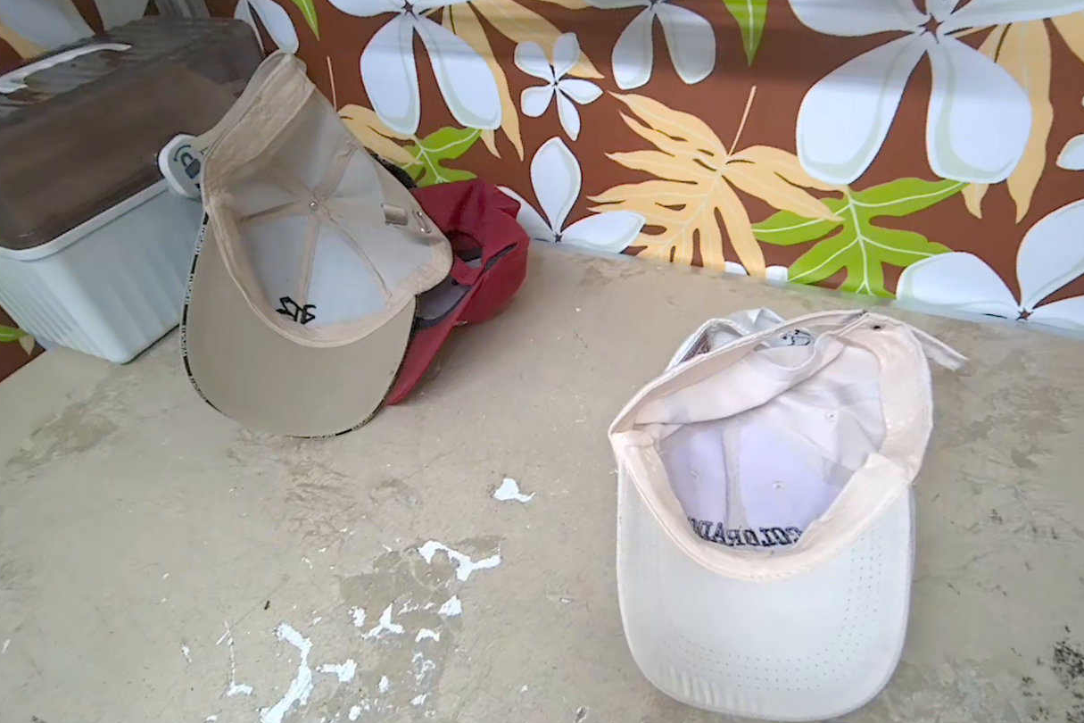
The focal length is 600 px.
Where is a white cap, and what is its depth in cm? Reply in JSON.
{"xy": [771, 443], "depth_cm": 46.0}
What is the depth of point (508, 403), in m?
0.540
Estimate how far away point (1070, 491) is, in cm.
43.5
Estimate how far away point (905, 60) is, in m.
0.501
